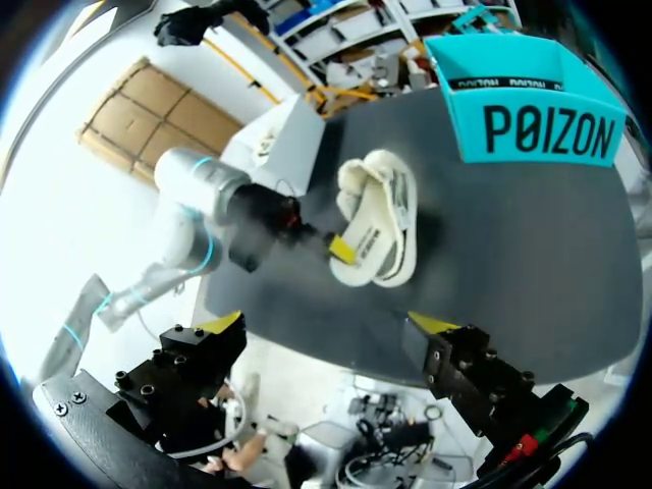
The distance from the surface at column 339, row 100 to the surface at column 322, row 349 is 239 centimetres.
The camera is separated from the surface at column 322, row 349 by 35 centimetres.
Of the surface at column 463, row 351 and the surface at column 414, row 396, the camera is farther from the surface at column 414, row 396.
